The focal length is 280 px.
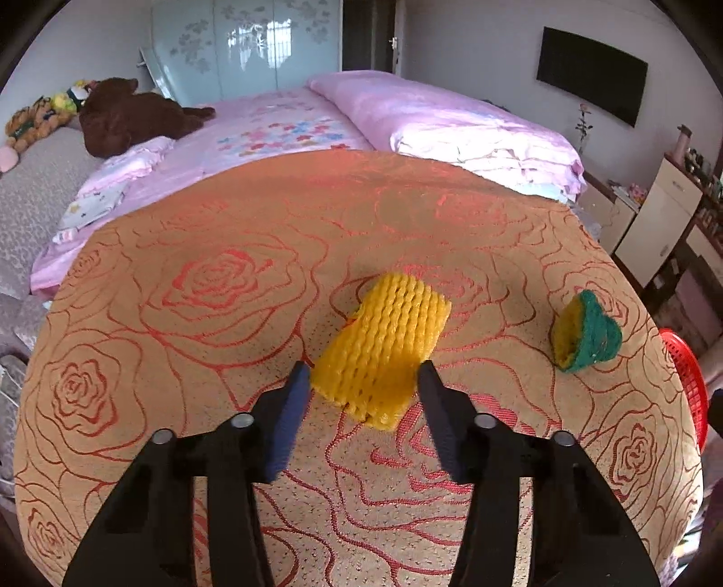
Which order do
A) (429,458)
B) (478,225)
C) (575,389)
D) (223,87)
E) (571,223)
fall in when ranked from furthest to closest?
(223,87) → (571,223) → (478,225) → (575,389) → (429,458)

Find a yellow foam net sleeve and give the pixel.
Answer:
[384, 343]

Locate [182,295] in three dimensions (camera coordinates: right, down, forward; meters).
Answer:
(-0.120, -0.004, 0.160)

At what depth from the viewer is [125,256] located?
0.599 feet

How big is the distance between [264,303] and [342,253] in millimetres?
64

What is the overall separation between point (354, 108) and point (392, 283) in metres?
0.83

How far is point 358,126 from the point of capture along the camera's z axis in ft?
2.36

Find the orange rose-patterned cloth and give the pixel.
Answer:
[217, 316]

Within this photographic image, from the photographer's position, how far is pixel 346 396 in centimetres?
11.1

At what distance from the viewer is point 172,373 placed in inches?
4.91

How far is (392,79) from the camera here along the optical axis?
3.705ft

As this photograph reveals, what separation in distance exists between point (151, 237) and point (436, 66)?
3.69 m

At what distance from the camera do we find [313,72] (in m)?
2.44

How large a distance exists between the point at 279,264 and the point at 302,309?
0.137 ft

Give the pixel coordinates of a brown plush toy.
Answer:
(131, 118)

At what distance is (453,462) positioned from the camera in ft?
0.22

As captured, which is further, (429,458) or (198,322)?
(198,322)

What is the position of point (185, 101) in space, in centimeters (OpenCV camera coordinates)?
(-203.7, -231.2, 211.1)

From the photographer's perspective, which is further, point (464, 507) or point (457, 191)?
point (457, 191)

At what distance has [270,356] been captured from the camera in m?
0.14
